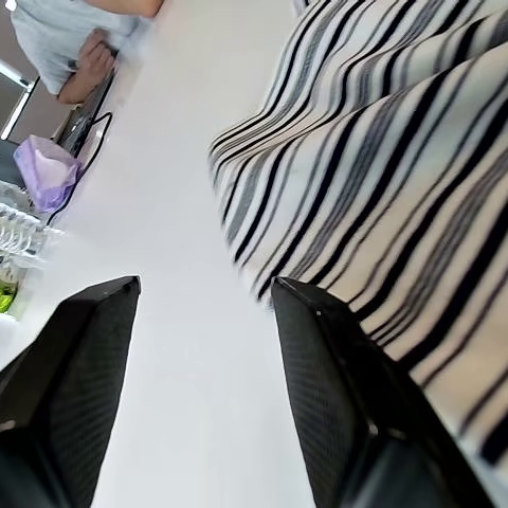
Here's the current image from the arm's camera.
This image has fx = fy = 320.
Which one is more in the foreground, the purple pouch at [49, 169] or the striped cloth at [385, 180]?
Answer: The striped cloth.
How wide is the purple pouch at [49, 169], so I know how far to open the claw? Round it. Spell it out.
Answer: Twelve centimetres.
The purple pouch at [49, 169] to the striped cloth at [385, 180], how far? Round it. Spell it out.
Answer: Fifty-six centimetres.
